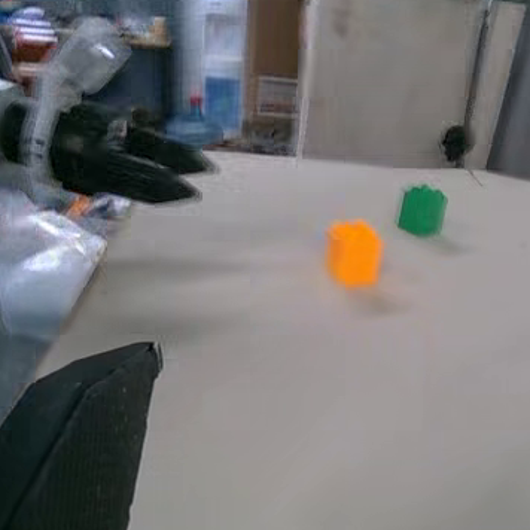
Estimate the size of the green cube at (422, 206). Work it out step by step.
True size ≈ 4.9 cm
Edges: (418, 236), (426, 186)
Size in the image = √((426 − 418)² + (236 − 186)²) = 51 px
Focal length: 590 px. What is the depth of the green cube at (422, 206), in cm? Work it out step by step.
Distance = focal length × true size ÷ size in the image = 590 × 4.9 ÷ 51 = 56.7 cm
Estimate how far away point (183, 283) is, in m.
0.431
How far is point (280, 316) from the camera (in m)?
0.409
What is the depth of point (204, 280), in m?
0.440
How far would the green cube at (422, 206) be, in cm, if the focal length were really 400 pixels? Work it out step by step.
Distance = focal length × true size ÷ size in the image = 400 × 4.9 ÷ 51 = 38.4 cm
